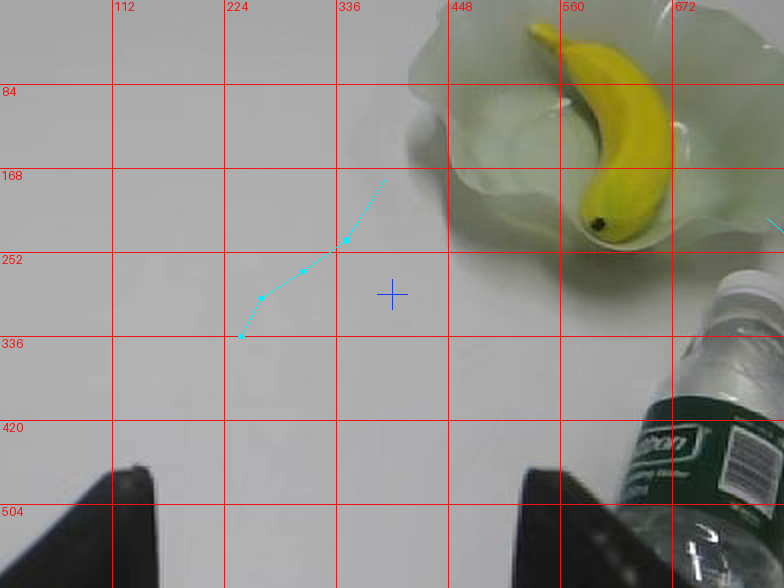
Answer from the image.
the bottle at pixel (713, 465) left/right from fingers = 13.9 cm to the right.
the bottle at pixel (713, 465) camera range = 35.3 cm.
